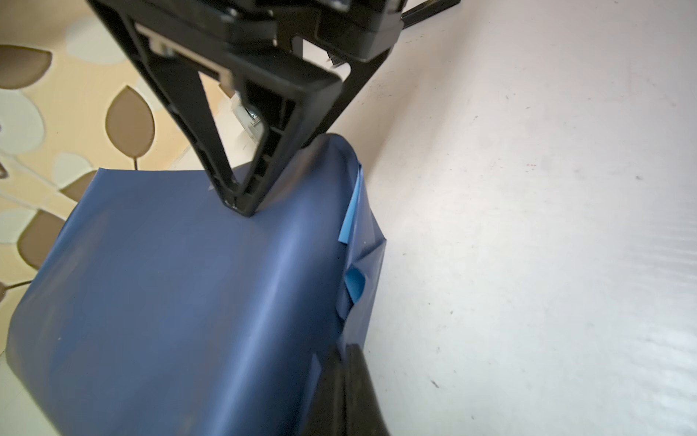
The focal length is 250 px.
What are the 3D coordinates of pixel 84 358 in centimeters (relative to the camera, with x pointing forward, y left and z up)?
(11.0, 12.0, -5.9)

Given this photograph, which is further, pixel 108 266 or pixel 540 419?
pixel 108 266

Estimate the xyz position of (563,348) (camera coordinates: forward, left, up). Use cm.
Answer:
(10.7, -9.3, -5.3)

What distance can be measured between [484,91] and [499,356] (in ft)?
0.65

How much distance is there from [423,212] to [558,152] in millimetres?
89

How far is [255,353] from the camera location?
0.264ft

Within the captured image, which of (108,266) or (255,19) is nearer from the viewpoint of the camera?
(255,19)

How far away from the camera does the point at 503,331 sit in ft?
0.39

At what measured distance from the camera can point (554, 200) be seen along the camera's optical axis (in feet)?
0.47

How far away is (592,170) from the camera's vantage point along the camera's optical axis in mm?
142

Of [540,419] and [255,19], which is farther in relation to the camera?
[540,419]

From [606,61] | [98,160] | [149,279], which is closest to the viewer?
[149,279]

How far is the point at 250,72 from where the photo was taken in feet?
0.21

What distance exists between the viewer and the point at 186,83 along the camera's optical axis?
3.41 inches

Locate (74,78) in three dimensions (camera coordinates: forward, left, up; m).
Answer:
(0.401, 0.454, 0.216)

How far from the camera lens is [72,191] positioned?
0.41 meters

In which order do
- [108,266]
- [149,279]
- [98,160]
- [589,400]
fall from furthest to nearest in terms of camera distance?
[98,160]
[108,266]
[149,279]
[589,400]

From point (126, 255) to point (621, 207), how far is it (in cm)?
27.4

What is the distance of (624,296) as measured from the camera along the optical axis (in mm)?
108

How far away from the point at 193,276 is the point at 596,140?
0.770 ft

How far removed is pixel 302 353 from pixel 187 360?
1.67 inches

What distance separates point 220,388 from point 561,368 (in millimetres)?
134

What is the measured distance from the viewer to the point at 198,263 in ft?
0.38
